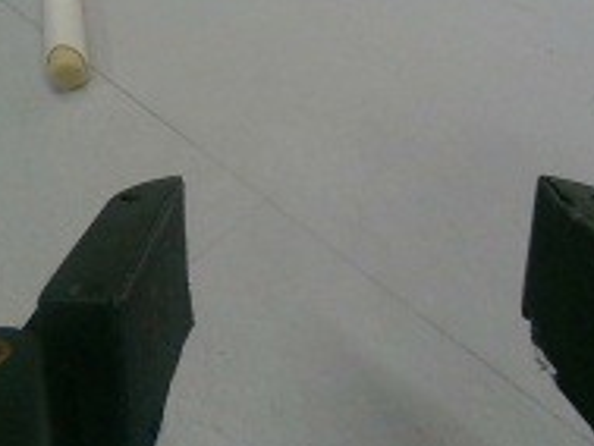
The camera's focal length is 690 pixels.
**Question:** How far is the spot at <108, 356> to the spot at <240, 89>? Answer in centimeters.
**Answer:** 14.5

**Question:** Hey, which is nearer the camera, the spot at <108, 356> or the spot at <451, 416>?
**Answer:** spot at <108, 356>

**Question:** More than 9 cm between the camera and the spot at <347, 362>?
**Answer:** Yes.

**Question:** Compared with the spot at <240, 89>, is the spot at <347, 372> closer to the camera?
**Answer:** Yes.

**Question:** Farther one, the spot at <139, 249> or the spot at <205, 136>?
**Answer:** spot at <205, 136>

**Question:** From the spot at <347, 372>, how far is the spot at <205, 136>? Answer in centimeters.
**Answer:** 8.1

